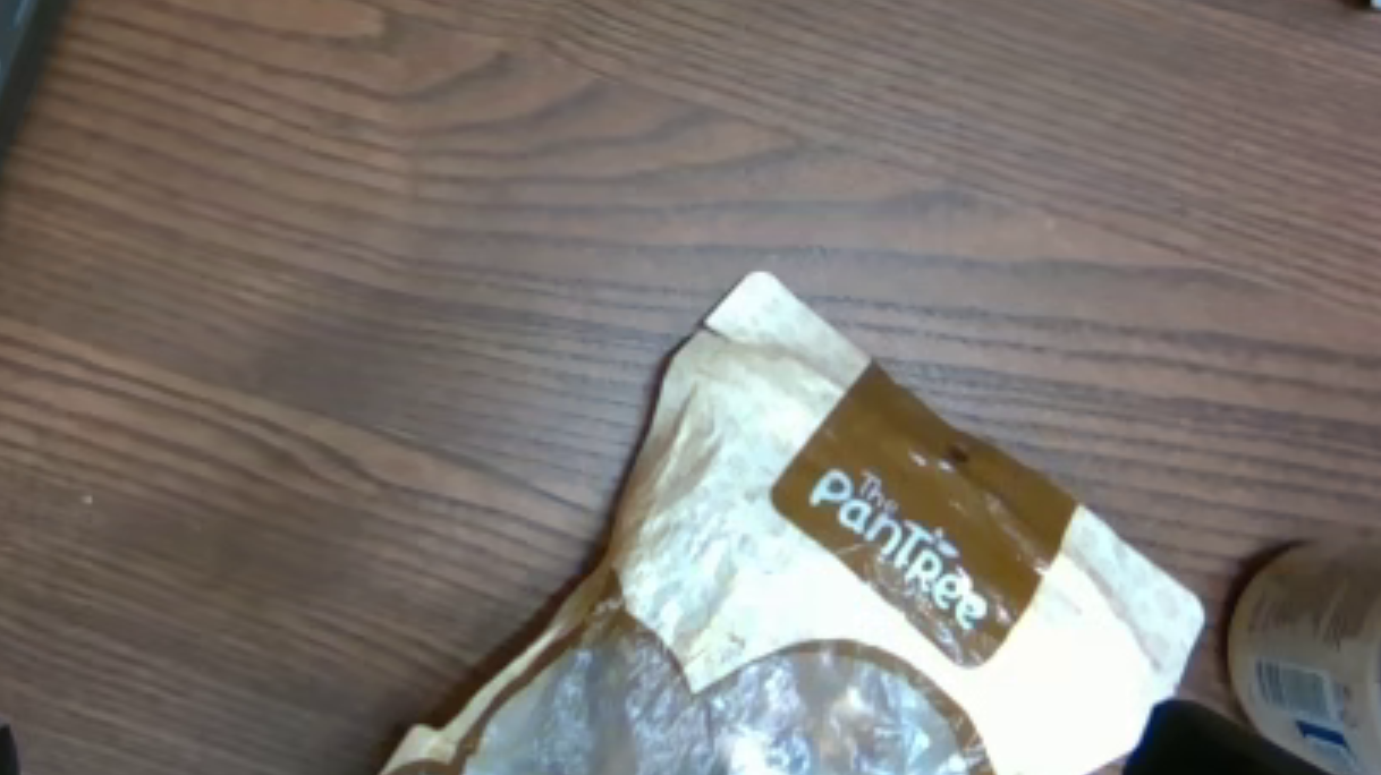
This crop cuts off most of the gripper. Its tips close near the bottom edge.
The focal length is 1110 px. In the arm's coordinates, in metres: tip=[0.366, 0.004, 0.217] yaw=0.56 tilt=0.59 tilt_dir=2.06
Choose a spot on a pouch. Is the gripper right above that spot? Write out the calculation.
Pouch: pixel (869, 576)
Where the gripper would land: (489, 593)
Gap right in the picture ~ 0.097 m
Gap up in the picture ~ 0.008 m
Picture right, in the arm's axes = (cos(yaw), sin(yaw)) = (cos(0.56), sin(0.56)) = (0.847, 0.531)
Picture up, in the arm's axes = (-sin(yaw), cos(yaw)) = (-0.531, 0.847)
Move = gap right * picture right + gap up * picture up = 0.097 * (0.847, 0.531) + 0.008 * (-0.531, 0.847) = (0.078, 0.058) m
New position = tip + move = (0.366, 0.004) + (0.078, 0.058) = (0.444, 0.062) m
Distance to move = sqrt(0.078**2 + 0.058**2) = 0.097 m
Lined up (within 0.02 m)? 0.097 >= 0.02, so no
